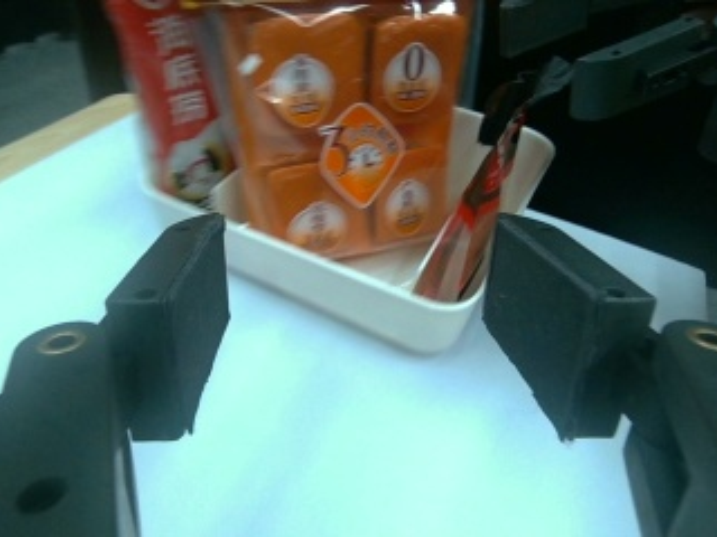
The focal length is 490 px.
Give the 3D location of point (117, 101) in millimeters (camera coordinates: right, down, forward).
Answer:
(-257, -178, 502)

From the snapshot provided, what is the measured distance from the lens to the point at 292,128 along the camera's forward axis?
0.846 feet

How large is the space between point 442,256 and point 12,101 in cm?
205.9

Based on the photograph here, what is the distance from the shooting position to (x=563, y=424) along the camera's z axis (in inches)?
3.30

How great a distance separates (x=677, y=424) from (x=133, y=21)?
26.7 cm

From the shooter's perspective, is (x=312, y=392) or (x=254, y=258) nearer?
(x=312, y=392)

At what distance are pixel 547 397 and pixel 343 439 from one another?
7.02 inches

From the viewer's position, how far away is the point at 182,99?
0.27m

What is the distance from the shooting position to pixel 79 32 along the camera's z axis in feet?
3.92

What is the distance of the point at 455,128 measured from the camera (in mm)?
330

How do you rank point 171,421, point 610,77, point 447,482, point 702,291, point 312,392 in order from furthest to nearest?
point 702,291
point 312,392
point 447,482
point 610,77
point 171,421

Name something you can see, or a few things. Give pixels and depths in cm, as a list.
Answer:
- smaller dark red packet (464, 224): 24.7 cm

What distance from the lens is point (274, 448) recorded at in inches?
9.49

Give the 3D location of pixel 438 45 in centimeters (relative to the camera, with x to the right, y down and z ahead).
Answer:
(4.4, -12.6, 27.7)

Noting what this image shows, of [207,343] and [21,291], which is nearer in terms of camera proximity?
[207,343]

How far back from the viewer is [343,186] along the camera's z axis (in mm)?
285

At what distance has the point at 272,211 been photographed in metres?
0.27

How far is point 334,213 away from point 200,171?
0.09 metres
